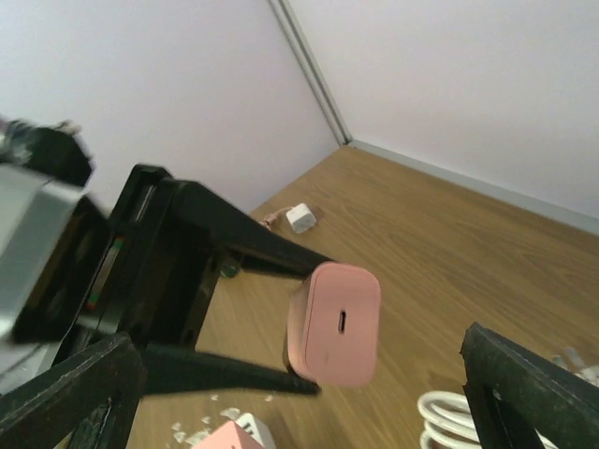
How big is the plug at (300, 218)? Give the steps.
Actual span ≈ 4.0 cm
Endpoints: (291, 224), (311, 212)
Apparent span = sqrt((311 - 291)^2 + (224 - 212)^2) = 23 px
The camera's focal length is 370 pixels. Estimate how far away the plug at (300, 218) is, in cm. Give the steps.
Depth = focal length * actual span / apparent span = 370 * 4.0 / 23 = 64.3 cm
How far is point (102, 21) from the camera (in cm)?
61.9
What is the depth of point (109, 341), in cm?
8.2
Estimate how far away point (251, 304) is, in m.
0.56
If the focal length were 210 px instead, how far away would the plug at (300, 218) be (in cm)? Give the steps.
Depth = focal length * actual span / apparent span = 210 * 4.0 / 23 = 36.5 cm
